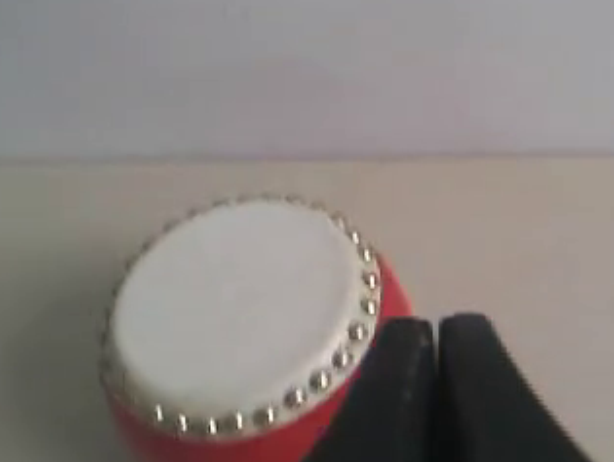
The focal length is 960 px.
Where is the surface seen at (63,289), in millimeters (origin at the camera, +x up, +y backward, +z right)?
(-32, -582, -138)

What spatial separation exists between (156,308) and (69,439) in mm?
132

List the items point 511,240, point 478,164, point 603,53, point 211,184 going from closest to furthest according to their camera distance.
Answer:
point 603,53 < point 511,240 < point 478,164 < point 211,184

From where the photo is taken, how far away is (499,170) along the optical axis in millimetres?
562

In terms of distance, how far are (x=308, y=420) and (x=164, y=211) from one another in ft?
0.802

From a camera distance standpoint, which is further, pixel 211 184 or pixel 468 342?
pixel 211 184

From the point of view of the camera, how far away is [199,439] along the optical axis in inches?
15.44

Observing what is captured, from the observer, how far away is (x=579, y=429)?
0.455 m

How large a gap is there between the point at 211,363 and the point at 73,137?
27.8cm

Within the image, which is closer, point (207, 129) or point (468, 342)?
point (468, 342)

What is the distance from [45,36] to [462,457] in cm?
50.8

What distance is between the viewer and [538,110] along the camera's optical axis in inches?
20.92

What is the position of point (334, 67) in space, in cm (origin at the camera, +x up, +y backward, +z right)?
(9.1, -53.2, 1.5)

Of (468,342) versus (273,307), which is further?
(273,307)

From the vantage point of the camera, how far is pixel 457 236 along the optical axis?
0.539 meters

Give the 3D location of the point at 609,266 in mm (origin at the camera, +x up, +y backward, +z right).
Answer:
(-19, -503, 161)

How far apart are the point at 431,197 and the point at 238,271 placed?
0.173m

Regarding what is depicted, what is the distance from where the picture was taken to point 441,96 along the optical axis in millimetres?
537

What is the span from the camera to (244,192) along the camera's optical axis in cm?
59.9

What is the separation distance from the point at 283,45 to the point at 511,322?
0.193 meters

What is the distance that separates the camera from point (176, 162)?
0.627 m

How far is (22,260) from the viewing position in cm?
60.3

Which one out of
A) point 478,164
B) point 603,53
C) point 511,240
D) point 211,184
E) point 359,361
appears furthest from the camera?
point 211,184
